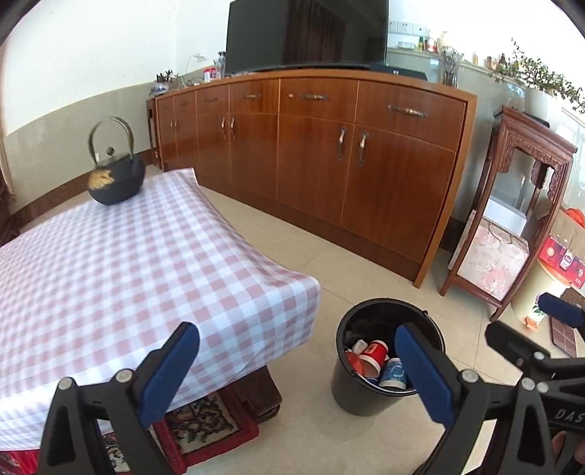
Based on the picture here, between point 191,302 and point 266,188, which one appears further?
point 266,188

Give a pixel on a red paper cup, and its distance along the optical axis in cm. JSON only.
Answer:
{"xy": [375, 356], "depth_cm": 49.1}

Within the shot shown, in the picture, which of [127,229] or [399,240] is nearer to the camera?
[127,229]

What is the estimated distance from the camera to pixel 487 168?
743 mm

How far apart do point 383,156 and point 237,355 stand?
0.790 m

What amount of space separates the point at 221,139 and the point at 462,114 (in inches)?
48.76

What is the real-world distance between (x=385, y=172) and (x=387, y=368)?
646mm

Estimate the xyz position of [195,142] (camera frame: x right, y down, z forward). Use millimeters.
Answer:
(-688, -683, 1531)

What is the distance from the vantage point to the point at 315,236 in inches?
45.94

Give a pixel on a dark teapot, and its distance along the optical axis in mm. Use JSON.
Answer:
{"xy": [114, 176], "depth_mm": 380}

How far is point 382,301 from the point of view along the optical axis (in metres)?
0.506

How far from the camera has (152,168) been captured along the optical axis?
2224mm

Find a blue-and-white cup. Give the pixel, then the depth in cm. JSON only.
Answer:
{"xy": [392, 372], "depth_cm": 45.5}

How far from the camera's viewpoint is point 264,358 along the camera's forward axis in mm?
278

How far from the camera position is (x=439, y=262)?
1033mm

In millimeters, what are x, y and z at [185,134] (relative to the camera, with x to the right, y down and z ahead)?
(-791, -786, 1569)

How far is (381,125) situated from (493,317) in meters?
0.882

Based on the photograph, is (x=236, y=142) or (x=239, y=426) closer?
(x=239, y=426)

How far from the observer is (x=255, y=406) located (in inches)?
14.68

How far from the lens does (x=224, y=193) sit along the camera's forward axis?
5.034 feet
